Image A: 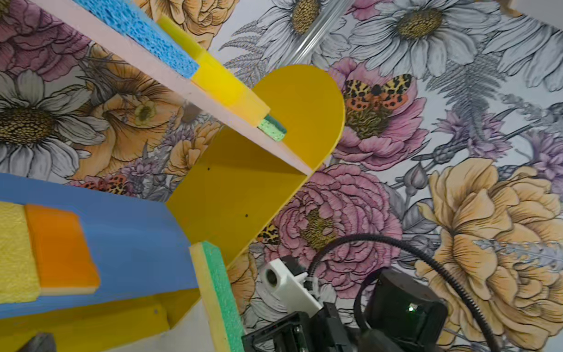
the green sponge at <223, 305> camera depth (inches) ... 12
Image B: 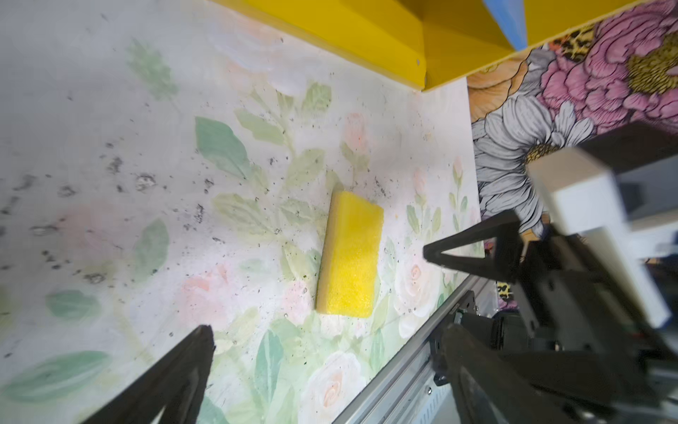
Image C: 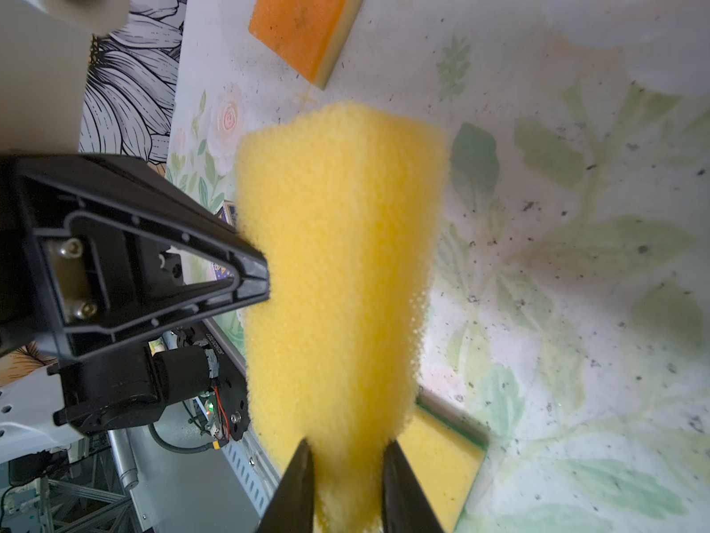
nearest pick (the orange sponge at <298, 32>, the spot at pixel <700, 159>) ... spot at pixel <700, 159>
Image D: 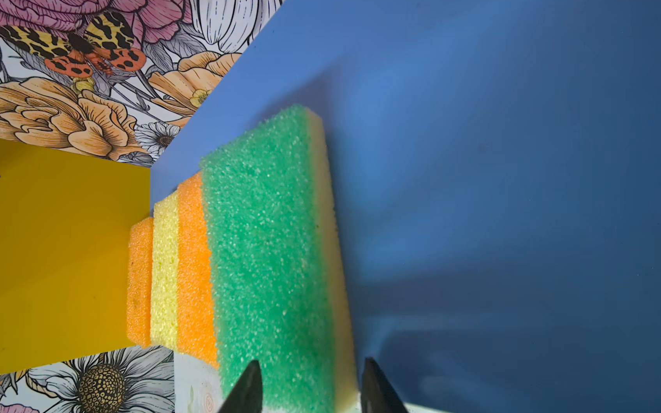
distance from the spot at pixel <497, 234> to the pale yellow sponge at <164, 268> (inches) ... 9
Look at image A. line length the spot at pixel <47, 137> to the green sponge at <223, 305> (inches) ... 20
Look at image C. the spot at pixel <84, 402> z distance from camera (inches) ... 10
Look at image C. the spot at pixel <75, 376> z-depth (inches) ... 11
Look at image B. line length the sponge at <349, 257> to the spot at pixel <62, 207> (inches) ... 8
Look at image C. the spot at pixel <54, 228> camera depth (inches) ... 4
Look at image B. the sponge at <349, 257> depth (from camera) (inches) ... 10
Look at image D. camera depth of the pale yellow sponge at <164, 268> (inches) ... 8
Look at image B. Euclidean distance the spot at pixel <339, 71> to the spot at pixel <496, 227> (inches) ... 9
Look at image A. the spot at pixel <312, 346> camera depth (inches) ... 14
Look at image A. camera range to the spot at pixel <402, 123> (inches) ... 34
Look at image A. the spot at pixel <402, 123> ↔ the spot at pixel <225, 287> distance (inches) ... 27
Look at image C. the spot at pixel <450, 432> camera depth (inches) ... 7
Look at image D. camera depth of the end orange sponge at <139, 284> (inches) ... 10
